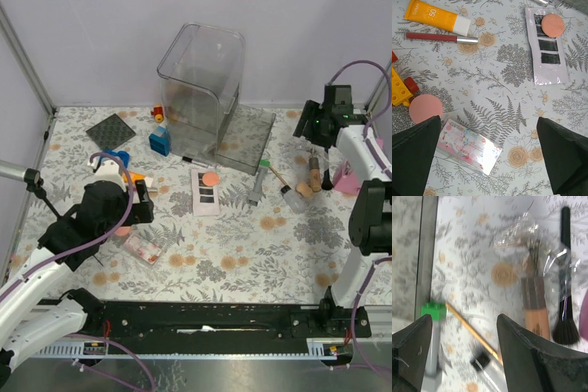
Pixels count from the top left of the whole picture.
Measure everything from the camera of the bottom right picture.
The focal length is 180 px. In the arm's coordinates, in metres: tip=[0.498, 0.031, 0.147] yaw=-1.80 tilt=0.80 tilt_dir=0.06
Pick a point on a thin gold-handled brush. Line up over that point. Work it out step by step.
Thin gold-handled brush: pixel (470, 330)
Where the gripper would land: (490, 296)
Offset right in the picture ≈ -0.034 m
Offset up in the picture ≈ -0.057 m
Picture right, in the arm's axes = (cos(yaw), sin(yaw)) = (cos(-1.80), sin(-1.80)) = (-0.227, -0.974)
Picture up, in the arm's axes = (-sin(yaw), cos(yaw)) = (0.974, -0.227)
Move = offset right * picture right + offset up * picture up = -0.034 * (-0.227, -0.974) + (-0.057) * (0.974, -0.227) = (-0.048, 0.046) m
Target = tip + move = (0.498, 0.031) + (-0.048, 0.046) = (0.450, 0.077) m
Distance to move = sqrt((-0.048)^2 + 0.046^2) = 0.066 m
Lined up already (within 0.02 m)? 0.066 >= 0.02, so no
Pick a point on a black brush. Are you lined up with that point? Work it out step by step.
Black brush: pixel (564, 277)
Where the gripper would land: (490, 296)
Offset right in the picture ≈ 0.105 m
Offset up in the picture ≈ 0.031 m
Picture right, in the arm's axes = (cos(yaw), sin(yaw)) = (cos(-1.80), sin(-1.80)) = (-0.227, -0.974)
Picture up, in the arm's axes = (-sin(yaw), cos(yaw)) = (0.974, -0.227)
Move = offset right * picture right + offset up * picture up = 0.105 * (-0.227, -0.974) + 0.031 * (0.974, -0.227) = (0.006, -0.109) m
Target = tip + move = (0.498, 0.031) + (0.006, -0.109) = (0.504, -0.078) m
Distance to move = sqrt(0.006^2 + (-0.109)^2) = 0.109 m
Lined up (within 0.02 m)? 0.109 >= 0.02, so no
